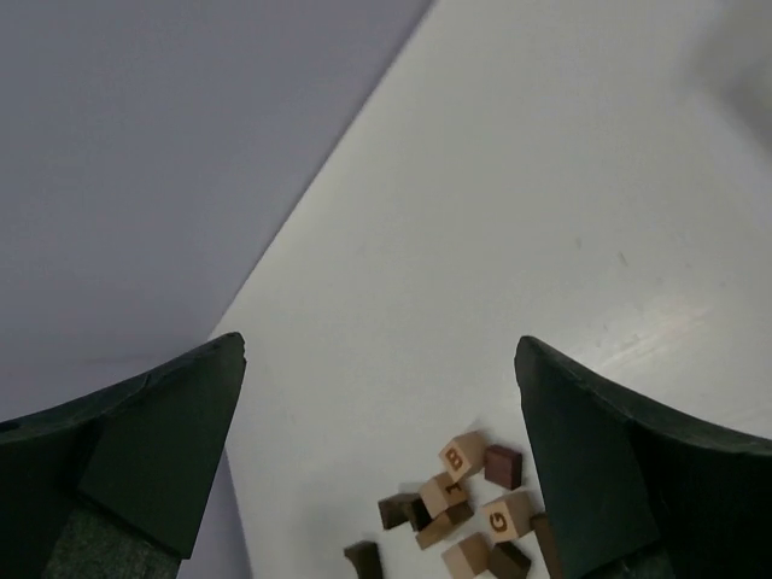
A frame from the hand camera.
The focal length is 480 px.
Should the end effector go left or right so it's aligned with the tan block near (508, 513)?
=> right
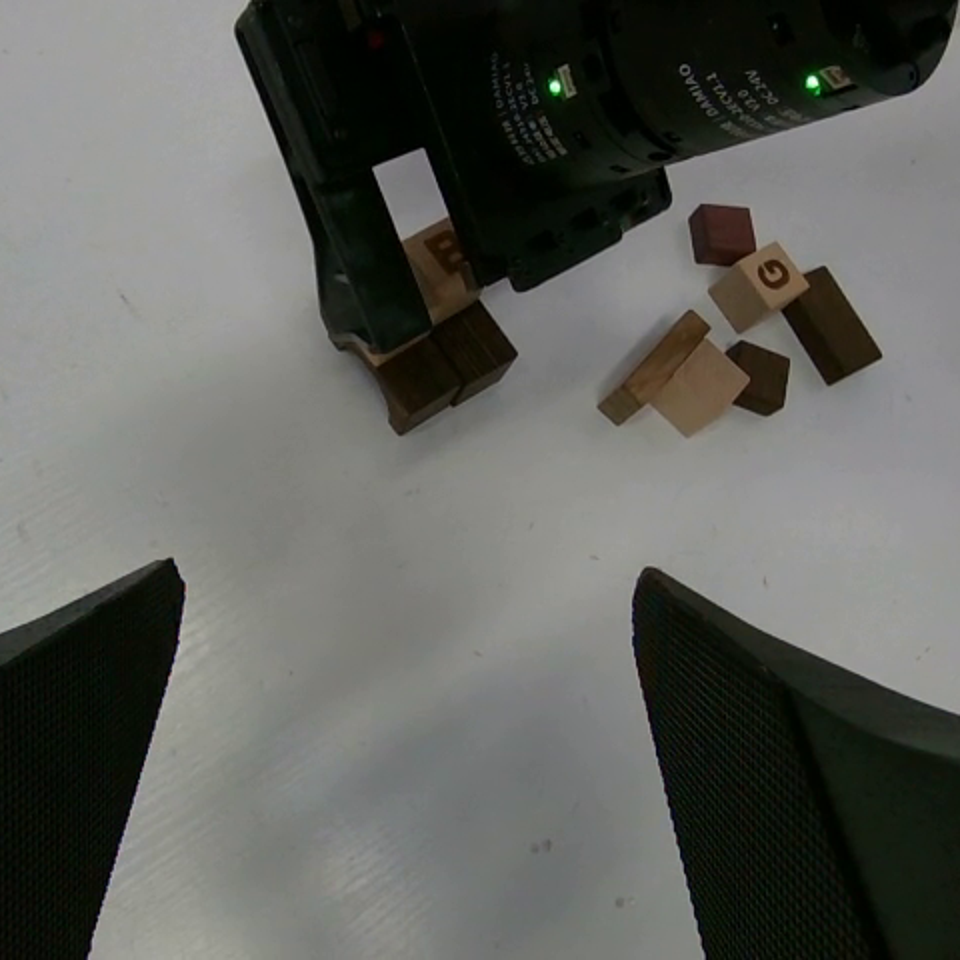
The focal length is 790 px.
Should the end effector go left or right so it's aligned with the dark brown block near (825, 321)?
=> right
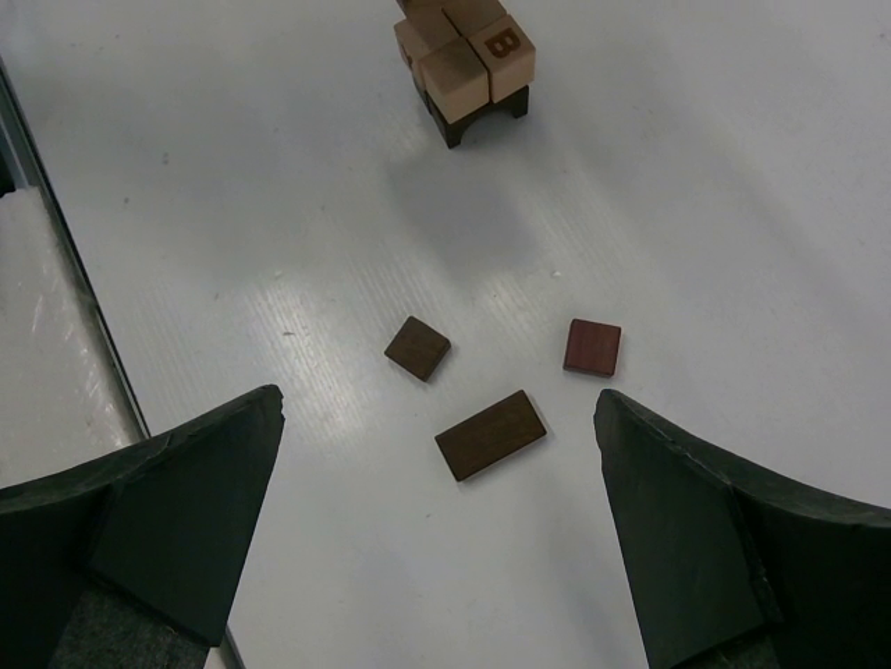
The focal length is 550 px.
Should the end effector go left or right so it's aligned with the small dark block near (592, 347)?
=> right
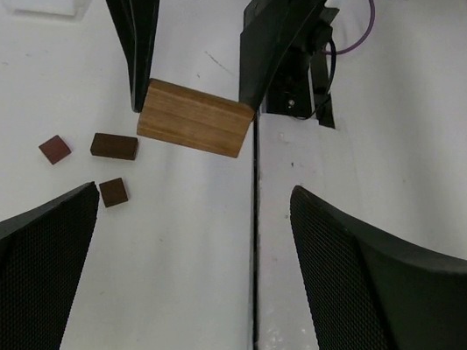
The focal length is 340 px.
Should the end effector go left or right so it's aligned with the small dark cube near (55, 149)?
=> left
